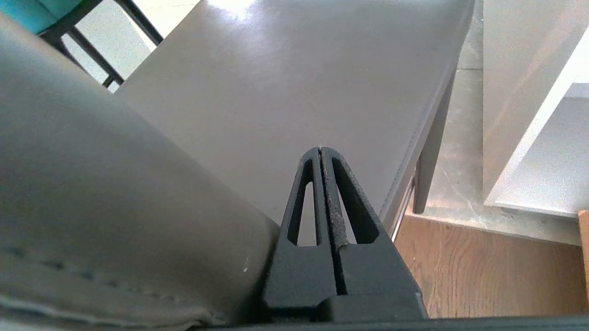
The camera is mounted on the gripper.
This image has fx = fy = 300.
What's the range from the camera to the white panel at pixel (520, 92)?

Roughly 60.1 centimetres from the viewpoint.

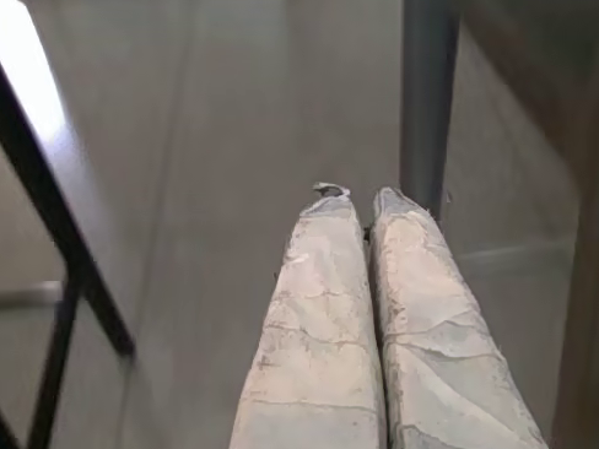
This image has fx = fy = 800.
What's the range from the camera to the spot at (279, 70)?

Roughly 168.5 centimetres from the viewpoint.

